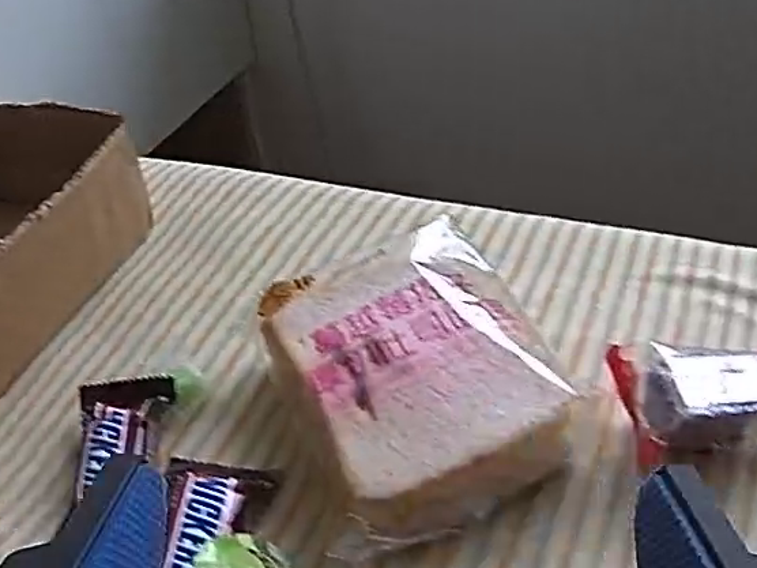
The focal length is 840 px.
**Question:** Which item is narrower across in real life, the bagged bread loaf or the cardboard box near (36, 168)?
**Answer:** The bagged bread loaf.

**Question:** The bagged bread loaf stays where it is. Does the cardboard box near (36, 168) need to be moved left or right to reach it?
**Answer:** Right.

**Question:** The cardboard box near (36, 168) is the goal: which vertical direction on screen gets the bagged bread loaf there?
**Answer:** Up.

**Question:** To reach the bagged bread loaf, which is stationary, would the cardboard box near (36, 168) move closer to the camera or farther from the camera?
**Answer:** Closer.

